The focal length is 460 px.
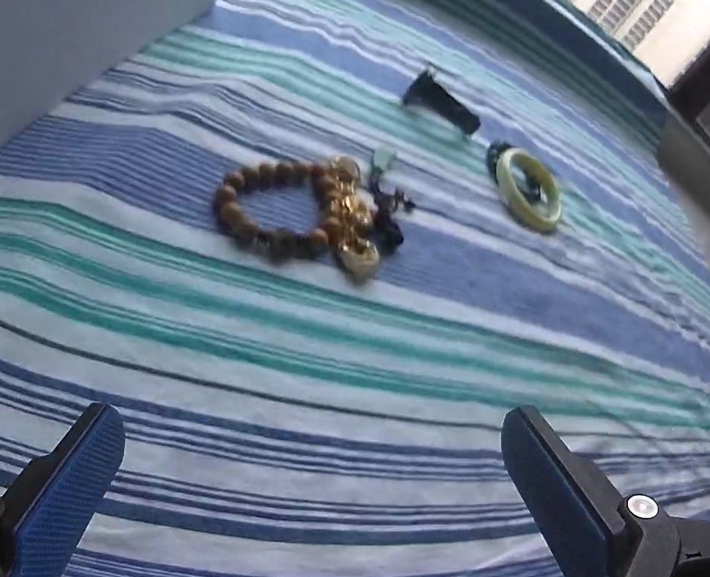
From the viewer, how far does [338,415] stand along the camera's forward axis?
0.196 meters

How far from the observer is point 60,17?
0.161 metres

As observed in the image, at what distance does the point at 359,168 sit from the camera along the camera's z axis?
0.293 metres

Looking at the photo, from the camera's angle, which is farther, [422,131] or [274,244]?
[422,131]

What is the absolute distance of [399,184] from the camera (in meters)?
0.305

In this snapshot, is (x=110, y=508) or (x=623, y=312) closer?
(x=110, y=508)

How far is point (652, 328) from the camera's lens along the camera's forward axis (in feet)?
1.300

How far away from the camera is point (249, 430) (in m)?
0.173

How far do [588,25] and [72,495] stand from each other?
97.8cm

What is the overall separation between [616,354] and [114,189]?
0.375m

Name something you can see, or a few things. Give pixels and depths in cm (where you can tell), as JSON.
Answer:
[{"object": "wooden bead bracelet", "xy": [271, 211]}, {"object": "striped bed", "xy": [242, 382], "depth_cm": 18.3}]

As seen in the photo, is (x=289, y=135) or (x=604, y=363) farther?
(x=604, y=363)

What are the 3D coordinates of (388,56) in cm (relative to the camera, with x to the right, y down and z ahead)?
(3.8, -23.2, 41.7)

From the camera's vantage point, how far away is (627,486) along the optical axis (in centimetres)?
26.1

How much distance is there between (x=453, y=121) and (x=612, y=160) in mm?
414

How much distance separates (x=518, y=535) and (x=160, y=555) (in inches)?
6.78

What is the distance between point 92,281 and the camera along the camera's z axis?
171 mm

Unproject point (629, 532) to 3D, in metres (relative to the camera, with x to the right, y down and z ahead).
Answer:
(0.049, 0.042, 0.061)
